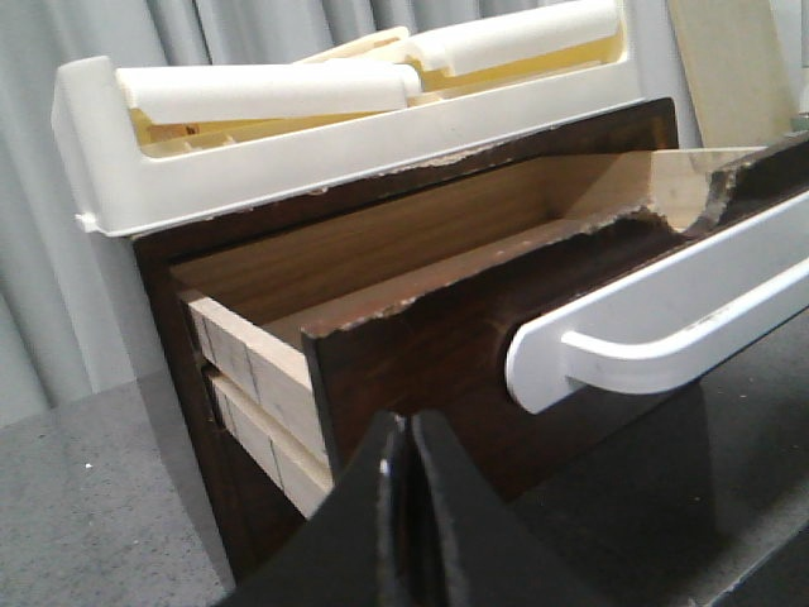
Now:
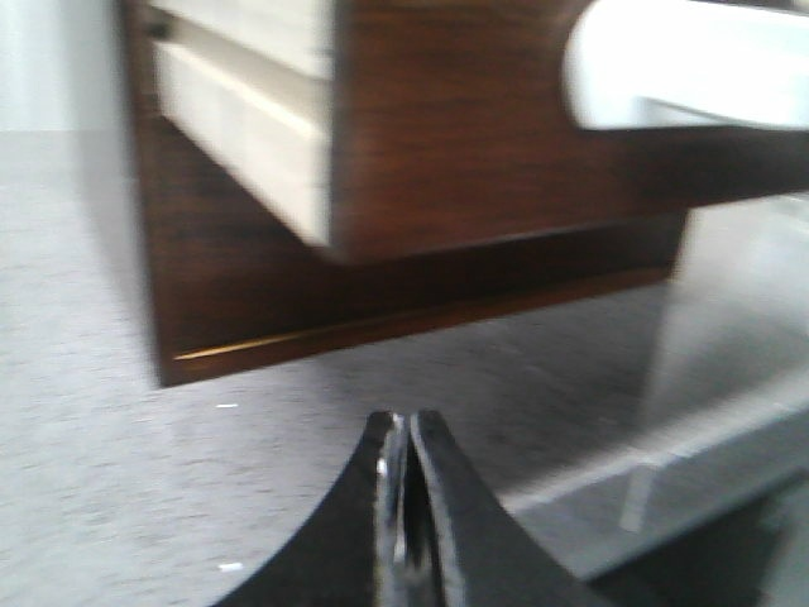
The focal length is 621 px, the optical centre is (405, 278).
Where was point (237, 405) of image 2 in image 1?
out of view
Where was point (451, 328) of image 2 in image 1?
hidden
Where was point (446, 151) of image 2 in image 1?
hidden
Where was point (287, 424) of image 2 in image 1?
out of view
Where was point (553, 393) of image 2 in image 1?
[606, 555]
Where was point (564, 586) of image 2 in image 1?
on the gripper
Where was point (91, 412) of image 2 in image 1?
out of view
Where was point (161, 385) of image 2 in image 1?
out of view
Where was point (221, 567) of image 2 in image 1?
out of view
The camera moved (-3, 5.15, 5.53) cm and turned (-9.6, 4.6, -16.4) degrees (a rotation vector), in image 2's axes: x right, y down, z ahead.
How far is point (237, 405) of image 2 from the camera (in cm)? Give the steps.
Match in image 1: out of view, so can't triangulate
Estimated depth ≈ 26.5 cm
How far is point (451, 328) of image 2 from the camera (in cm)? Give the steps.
Match in image 1: hidden, so can't triangulate
Estimated depth ≈ 34.2 cm
